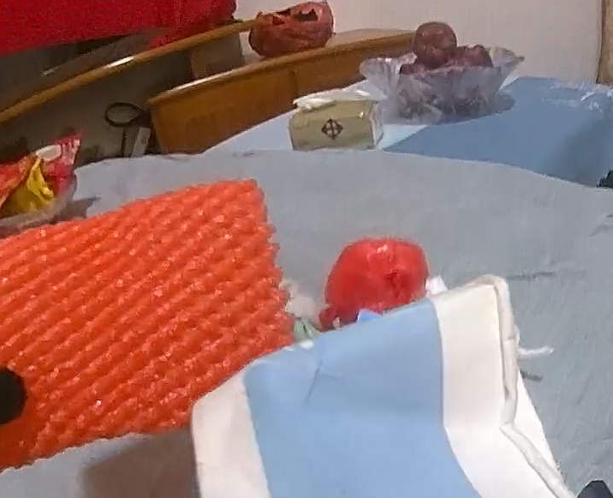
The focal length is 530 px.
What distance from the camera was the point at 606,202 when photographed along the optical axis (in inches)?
16.91

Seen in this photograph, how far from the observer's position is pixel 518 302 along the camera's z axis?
33.4cm

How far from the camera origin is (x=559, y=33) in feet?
6.90

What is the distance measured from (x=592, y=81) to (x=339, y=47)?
61.18 inches

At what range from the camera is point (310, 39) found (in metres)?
1.47

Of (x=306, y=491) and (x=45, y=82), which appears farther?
(x=45, y=82)

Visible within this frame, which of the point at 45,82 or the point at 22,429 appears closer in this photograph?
the point at 22,429

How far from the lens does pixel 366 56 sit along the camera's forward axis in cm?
148.1

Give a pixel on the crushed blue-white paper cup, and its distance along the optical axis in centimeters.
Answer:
(389,454), 9.4 centimeters

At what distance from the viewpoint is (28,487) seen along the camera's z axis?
0.29m

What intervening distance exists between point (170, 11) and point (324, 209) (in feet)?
3.42

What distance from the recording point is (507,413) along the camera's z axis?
0.10 metres

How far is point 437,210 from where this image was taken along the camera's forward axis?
0.49 metres

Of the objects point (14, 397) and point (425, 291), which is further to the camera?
point (425, 291)

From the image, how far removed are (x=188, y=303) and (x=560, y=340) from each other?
8.78 inches

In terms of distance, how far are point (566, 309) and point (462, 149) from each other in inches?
14.83

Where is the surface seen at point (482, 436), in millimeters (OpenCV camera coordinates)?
(35, 38, 98)

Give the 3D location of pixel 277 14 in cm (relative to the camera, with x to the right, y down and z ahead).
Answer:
(-11.5, -70.0, 146.4)
